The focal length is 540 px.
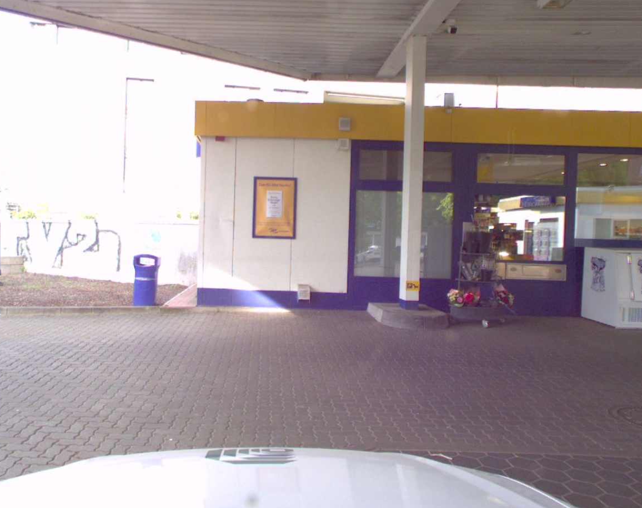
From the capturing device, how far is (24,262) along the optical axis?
17501 mm

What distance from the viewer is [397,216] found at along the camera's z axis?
31.7ft

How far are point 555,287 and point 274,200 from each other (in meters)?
5.03

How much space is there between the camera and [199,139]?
9.58 metres

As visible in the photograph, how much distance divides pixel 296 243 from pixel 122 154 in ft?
106

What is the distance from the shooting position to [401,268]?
29.2 ft

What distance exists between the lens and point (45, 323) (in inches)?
318

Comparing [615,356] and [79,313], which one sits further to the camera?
[79,313]

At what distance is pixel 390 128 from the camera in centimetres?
945

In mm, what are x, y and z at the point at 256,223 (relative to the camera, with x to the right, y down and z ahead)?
(-1181, -520, 9271)

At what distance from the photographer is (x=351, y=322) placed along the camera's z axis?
8456 mm

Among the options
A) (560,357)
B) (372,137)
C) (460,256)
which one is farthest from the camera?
(372,137)

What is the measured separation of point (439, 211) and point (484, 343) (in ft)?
9.86

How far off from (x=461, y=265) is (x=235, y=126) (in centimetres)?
431

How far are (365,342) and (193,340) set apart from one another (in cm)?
225

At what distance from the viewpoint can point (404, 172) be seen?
8.77m

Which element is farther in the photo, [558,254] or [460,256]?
[558,254]

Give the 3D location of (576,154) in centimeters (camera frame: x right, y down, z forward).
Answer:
(450, -179, 1051)

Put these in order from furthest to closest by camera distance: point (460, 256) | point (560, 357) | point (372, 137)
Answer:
1. point (372, 137)
2. point (460, 256)
3. point (560, 357)

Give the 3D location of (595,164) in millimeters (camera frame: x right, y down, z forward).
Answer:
(5396, -1793, 11812)

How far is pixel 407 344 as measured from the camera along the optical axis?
23.3 ft

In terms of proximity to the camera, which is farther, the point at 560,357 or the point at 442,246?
the point at 442,246

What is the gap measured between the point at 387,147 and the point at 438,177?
103 centimetres
